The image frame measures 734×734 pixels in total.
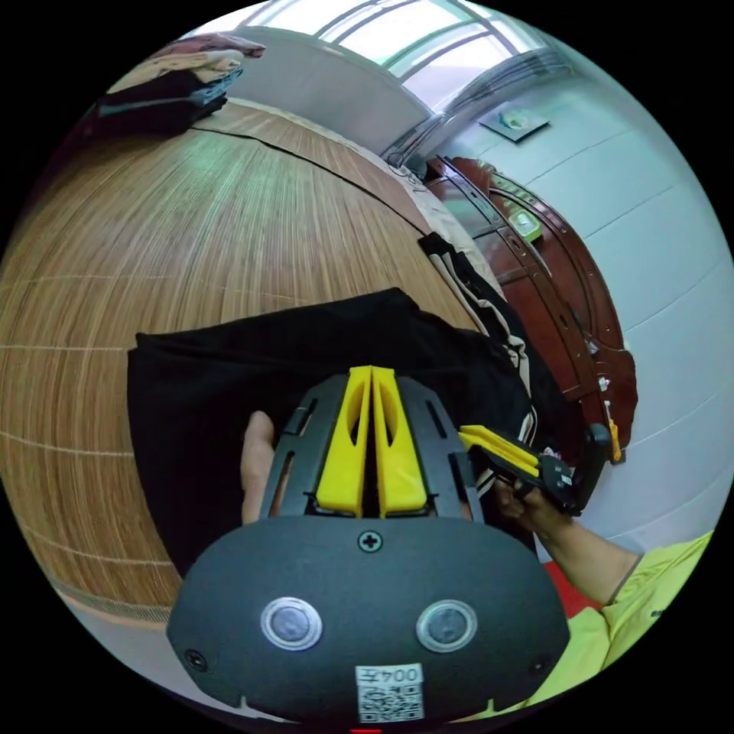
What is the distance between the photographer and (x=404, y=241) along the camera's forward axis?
0.444 m

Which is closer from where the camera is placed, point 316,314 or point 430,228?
point 316,314

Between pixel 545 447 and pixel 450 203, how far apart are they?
1343mm

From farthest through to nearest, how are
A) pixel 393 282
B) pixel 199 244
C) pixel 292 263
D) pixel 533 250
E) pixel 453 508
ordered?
1. pixel 533 250
2. pixel 393 282
3. pixel 292 263
4. pixel 199 244
5. pixel 453 508

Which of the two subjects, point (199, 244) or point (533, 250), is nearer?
point (199, 244)

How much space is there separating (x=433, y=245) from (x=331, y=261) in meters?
0.404

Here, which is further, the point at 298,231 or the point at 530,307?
the point at 530,307

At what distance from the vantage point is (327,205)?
0.303 m

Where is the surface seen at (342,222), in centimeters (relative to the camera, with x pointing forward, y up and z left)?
(30.8, 25.3, 4.7)

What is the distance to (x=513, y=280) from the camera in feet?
2.617

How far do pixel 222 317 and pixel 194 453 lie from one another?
99mm

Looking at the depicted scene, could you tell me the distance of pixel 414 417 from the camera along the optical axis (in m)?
0.089

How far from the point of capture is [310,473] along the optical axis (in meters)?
0.067

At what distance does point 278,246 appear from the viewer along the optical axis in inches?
7.92

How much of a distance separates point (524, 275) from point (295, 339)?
105.8 centimetres

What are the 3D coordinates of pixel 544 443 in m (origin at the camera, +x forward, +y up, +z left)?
(0.592, -0.242, -0.612)

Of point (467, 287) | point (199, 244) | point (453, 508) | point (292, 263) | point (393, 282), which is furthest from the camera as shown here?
point (467, 287)

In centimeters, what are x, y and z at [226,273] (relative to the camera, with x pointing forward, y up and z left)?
(15.1, 8.8, 12.6)

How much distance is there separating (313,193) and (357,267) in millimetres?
190

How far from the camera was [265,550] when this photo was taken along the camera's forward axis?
0.041 meters

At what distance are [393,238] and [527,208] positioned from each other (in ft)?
3.651

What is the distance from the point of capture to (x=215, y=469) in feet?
0.327

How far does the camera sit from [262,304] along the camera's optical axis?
0.543ft
